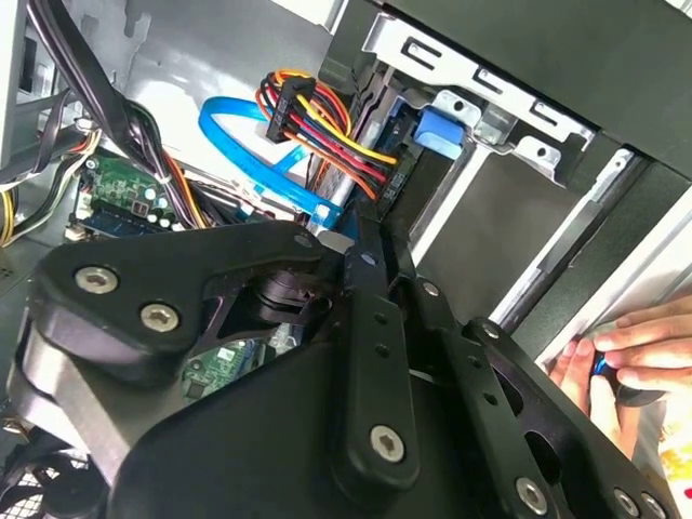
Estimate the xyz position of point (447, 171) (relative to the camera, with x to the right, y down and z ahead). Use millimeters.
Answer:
(39, -33, 162)

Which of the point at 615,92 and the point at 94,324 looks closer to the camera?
the point at 94,324

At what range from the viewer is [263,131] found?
30.2cm

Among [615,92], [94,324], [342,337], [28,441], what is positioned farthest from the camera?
[28,441]

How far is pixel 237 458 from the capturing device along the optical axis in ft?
0.192

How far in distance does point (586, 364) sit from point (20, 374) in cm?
40.9

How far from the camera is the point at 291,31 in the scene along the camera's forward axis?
10.76 inches

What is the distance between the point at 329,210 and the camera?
16.1cm

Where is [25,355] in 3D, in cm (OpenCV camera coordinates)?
(-5.2, 1.6, 6.9)

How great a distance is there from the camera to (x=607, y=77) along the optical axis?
0.129 metres

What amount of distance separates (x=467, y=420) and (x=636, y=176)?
0.384 feet

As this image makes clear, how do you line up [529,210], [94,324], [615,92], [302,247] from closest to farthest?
[94,324] < [302,247] < [615,92] < [529,210]

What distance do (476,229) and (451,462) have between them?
0.670 ft

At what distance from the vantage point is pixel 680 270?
36.9 cm

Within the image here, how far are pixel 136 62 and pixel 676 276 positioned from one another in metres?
0.460

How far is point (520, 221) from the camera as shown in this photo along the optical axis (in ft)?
0.699

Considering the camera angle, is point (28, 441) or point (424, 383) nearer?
point (424, 383)

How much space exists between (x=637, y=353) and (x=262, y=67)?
1.205 feet

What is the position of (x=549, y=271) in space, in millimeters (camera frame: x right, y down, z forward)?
(79, 6, 165)

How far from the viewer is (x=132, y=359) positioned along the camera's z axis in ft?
0.210

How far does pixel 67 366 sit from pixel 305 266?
0.056 metres

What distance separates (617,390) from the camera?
0.366 metres

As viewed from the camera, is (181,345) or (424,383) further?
(424,383)
